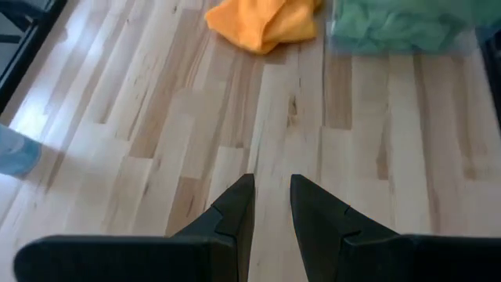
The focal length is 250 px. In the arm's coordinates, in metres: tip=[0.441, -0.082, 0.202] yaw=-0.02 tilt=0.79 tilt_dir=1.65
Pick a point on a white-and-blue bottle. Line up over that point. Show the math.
White-and-blue bottle: at (19, 148)
Going straight down, the gripper lands at: (280, 235)
Error right in the image ≈ -0.342 m
Error up in the image ≈ 0.108 m
Image right, in the arm's axes = (cos(yaw), sin(yaw)) = (cos(-0.02), sin(-0.02)) = (1.000, -0.020)
Image up, in the arm's axes = (-sin(yaw), cos(yaw)) = (0.020, 1.000)
Move = error right · image right + error up · image up = -0.342 · (1.000, -0.020) + 0.108 · (0.020, 1.000) = (-0.340, 0.115) m
New position = tip + move = (0.441, -0.082) + (-0.340, 0.115) = (0.101, 0.033) m
Distance to move = √((-0.340)² + 0.115²) = 0.359 m
Lined up before the move (within 0.02 m)? 0.359 ≥ 0.02, so no
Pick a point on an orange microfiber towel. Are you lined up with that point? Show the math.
Orange microfiber towel: at (258, 23)
Going straight down, the gripper lands at: (280, 235)
Error right in the image ≈ -0.019 m
Error up in the image ≈ 0.298 m
Image right, in the arm's axes = (cos(yaw), sin(yaw)) = (cos(-0.02), sin(-0.02)) = (1.000, -0.020)
Image up, in the arm's axes = (-sin(yaw), cos(yaw)) = (0.020, 1.000)
Move = error right · image right + error up · image up = -0.019 · (1.000, -0.020) + 0.298 · (0.020, 1.000) = (-0.013, 0.298) m
New position = tip + move = (0.441, -0.082) + (-0.013, 0.298) = (0.428, 0.216) m
Distance to move = √((-0.013)² + 0.298²) = 0.298 m
Lined up (within 0.02 m)? 0.298 ≥ 0.02, so no
